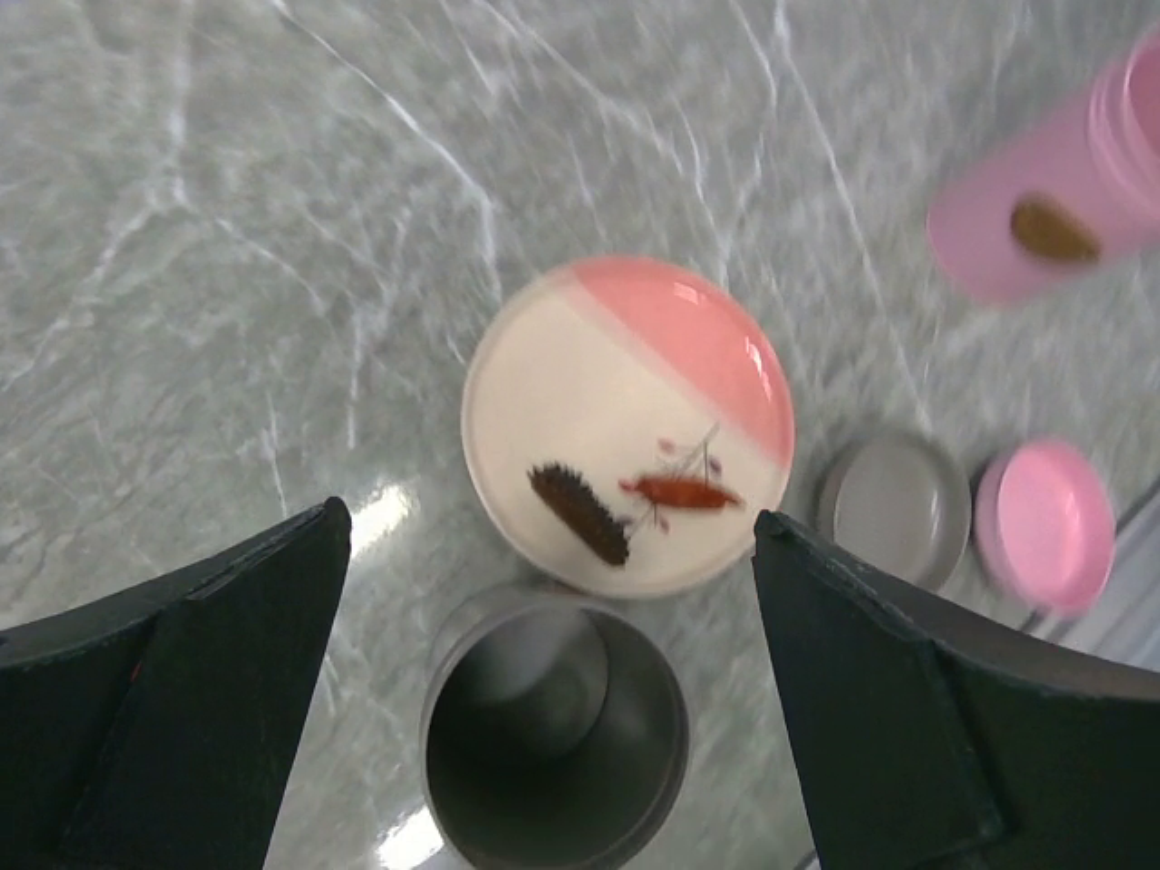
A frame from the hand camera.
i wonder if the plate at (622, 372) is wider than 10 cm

yes

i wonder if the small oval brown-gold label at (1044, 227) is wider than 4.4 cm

no

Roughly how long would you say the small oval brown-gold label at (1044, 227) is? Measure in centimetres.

about 6 cm

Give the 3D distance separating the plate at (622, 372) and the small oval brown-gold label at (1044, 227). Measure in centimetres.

about 27 cm

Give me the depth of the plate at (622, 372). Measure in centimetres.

about 44 cm

